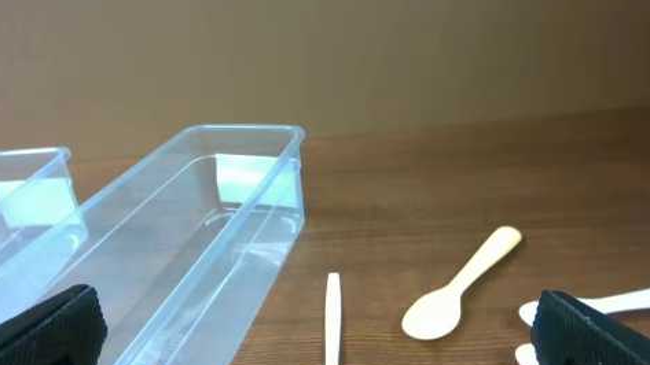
Determine the left-right offset of the spoons at column 461, row 284 from the fingertips. Answer in centimeters.
10.6 to the right
Moving forward 8 centimetres along where it's aimed, does the hand stay short of the spoons at column 461, row 284? Return a boolean.
True
